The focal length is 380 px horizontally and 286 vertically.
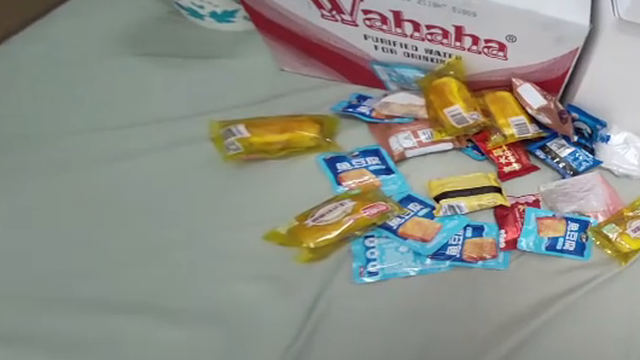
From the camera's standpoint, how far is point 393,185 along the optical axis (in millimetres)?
471

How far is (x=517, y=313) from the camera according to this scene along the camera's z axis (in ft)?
1.134

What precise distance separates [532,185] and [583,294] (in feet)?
0.609

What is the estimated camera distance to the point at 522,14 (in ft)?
1.192

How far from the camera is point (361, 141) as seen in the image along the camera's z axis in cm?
51.6

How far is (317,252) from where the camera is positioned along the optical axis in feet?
1.391

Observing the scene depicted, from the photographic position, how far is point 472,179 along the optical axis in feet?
1.433

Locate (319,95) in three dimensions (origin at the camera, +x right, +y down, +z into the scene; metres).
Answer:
(-0.001, -0.134, 0.570)

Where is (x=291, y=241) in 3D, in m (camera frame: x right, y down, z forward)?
(-0.025, 0.074, 0.433)

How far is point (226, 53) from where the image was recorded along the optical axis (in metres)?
0.636

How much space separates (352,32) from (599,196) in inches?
13.81

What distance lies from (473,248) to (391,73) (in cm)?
29.2

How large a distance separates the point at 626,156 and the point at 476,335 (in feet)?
1.101

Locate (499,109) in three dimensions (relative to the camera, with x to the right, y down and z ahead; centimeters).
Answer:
(16.9, -11.1, 42.3)

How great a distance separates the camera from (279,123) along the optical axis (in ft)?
1.647

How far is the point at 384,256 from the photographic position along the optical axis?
0.421 meters
